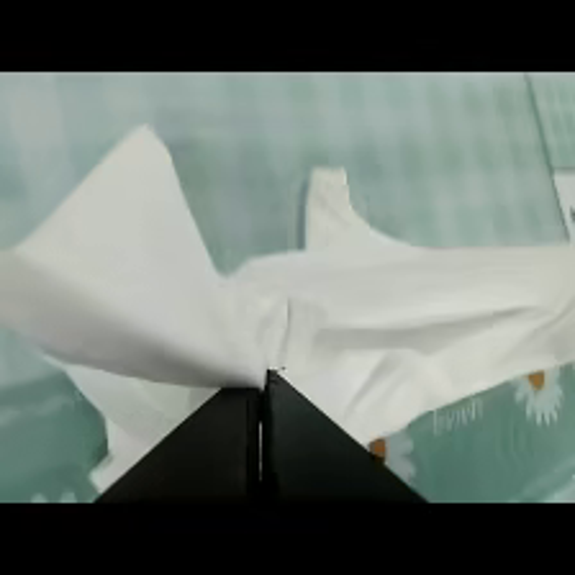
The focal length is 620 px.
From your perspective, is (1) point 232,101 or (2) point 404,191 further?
(2) point 404,191

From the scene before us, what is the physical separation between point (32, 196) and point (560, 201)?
2.475ft

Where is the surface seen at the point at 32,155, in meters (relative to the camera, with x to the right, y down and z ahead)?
(-0.168, -0.102, 0.439)

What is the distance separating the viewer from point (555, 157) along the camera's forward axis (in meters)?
0.916

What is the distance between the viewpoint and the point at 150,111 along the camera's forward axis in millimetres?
503

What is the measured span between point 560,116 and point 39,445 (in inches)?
35.11

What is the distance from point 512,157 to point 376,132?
0.273 m

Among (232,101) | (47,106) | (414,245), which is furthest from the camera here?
(414,245)

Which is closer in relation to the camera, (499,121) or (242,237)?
(242,237)

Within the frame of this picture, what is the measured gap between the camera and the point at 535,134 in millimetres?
891

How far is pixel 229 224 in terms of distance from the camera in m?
0.540

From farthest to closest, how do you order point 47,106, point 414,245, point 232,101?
point 414,245 → point 232,101 → point 47,106

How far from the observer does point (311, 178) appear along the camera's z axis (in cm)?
60.8

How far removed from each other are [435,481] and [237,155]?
1.270 feet

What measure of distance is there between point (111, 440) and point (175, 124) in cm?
26.1

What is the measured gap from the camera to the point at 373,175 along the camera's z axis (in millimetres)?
665

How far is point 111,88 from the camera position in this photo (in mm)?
482

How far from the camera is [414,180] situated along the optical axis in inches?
27.83

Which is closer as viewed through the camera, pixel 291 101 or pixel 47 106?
pixel 47 106

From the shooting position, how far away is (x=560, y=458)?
779mm

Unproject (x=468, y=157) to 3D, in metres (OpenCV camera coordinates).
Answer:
(0.254, -0.177, 0.780)

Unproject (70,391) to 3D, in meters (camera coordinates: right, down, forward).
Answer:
(-0.140, 0.067, 0.438)

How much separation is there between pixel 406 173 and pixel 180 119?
0.293 m
